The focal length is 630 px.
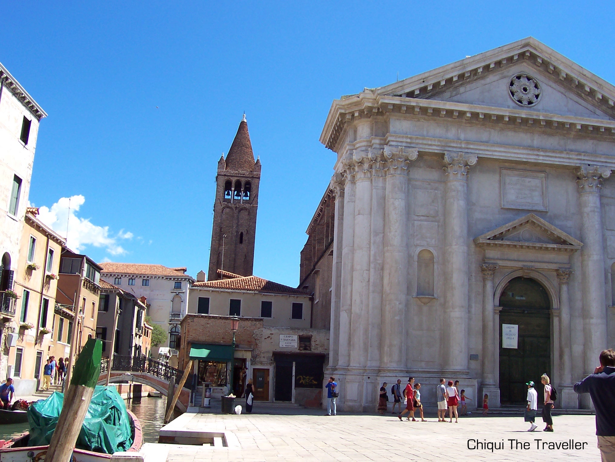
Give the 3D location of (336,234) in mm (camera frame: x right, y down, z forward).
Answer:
(1211, 133, 26438)

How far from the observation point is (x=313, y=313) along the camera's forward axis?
41094mm

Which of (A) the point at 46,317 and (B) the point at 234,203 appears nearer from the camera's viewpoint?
(A) the point at 46,317

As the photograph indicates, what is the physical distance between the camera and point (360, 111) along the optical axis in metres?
24.4

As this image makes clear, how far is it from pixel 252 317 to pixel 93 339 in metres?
29.7

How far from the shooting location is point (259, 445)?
11797 mm

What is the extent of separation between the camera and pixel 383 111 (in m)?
24.1

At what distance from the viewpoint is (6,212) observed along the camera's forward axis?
25.4 meters

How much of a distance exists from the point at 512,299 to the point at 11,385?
17862 millimetres

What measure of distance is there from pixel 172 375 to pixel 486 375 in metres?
15.3

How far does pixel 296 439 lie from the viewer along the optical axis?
13000mm

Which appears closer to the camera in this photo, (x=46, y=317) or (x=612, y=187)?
(x=612, y=187)

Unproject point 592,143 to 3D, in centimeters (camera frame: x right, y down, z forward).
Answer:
(1147, -351, 2539)

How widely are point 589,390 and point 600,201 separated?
21236mm

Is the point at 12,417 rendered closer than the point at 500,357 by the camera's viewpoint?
Yes

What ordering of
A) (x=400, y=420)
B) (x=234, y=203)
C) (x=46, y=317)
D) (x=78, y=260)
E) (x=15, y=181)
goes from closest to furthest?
1. (x=400, y=420)
2. (x=15, y=181)
3. (x=46, y=317)
4. (x=78, y=260)
5. (x=234, y=203)

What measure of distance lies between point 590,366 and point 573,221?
562 cm

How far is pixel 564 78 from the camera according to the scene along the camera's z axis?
83.6 feet

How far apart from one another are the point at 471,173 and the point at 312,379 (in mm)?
11823

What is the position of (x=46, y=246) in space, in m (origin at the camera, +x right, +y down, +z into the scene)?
(-12.71, 0.73, 30.70)

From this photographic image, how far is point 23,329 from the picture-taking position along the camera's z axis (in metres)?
28.0

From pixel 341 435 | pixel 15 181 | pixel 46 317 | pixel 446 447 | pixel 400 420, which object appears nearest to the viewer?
pixel 446 447

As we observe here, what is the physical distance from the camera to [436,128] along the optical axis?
79.9 feet
